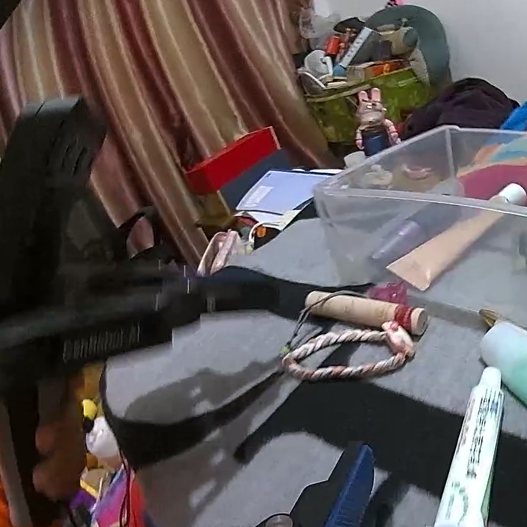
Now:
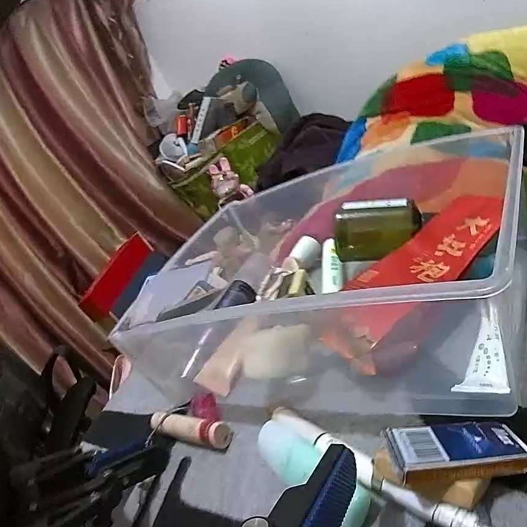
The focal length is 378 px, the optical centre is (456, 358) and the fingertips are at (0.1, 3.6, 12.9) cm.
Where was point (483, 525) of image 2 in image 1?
out of view
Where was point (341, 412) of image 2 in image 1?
out of view
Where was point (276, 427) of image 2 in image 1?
[509, 330]
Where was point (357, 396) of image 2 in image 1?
out of view
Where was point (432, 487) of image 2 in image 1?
out of view
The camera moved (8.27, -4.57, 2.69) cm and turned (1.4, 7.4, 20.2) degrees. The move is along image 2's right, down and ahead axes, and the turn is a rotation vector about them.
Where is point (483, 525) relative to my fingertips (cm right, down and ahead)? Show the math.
Match in image 1: out of view, so can't triangulate
Depth ≈ 12.0 cm
Right of the camera ≈ 0.9 cm
Down from the camera ≈ 5.7 cm
From the fingertips = (right, down, depth) − fingertips = (0.9, 5.7, 12.0) − (0.1, 3.6, 12.9) = (0.8, 2.1, -0.9) cm
Between the fingers? maybe
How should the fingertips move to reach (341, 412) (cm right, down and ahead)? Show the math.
Match in image 1: out of view, so can't triangulate
Depth ≈ 17.9 cm
Right of the camera ≈ -5.7 cm
Down from the camera ≈ 2.7 cm
From the fingertips = (right, down, depth) − fingertips = (-5.7, 2.7, 17.9) − (0.1, 3.6, 12.9) = (-5.8, -0.9, 5.0) cm
Between the fingers? no
